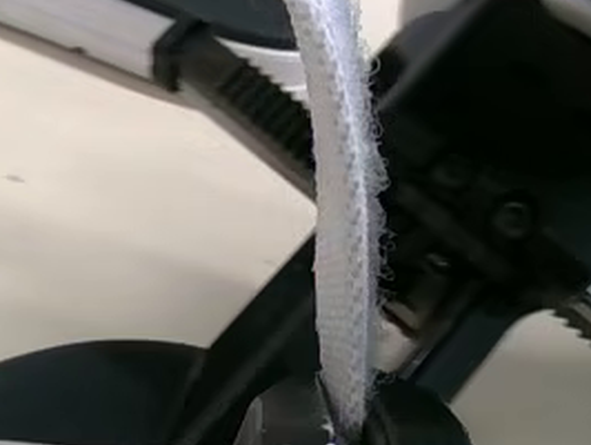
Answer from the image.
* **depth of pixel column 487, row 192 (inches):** 4.4
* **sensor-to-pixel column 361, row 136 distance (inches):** 3.9
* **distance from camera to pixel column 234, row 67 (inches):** 6.0
